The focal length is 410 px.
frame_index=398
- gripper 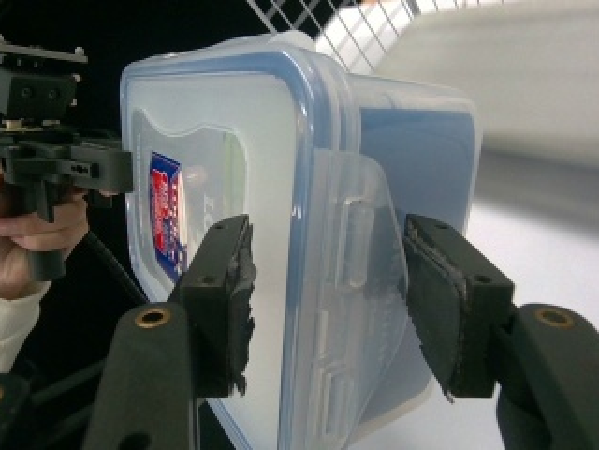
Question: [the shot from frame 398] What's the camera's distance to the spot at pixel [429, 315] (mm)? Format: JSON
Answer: {"value_mm": 86}

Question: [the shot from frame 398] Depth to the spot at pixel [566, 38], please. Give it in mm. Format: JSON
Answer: {"value_mm": 316}

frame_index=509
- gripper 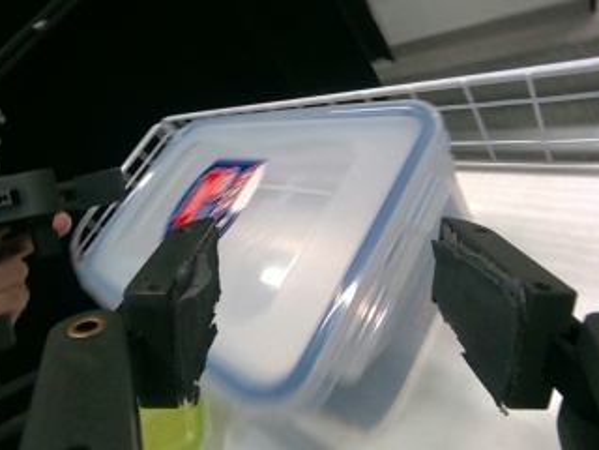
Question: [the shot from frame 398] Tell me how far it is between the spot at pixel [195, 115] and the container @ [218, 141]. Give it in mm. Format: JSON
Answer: {"value_mm": 31}

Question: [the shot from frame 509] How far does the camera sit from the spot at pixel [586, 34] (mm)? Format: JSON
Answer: {"value_mm": 1476}

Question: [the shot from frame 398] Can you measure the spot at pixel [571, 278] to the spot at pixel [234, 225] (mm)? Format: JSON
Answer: {"value_mm": 221}

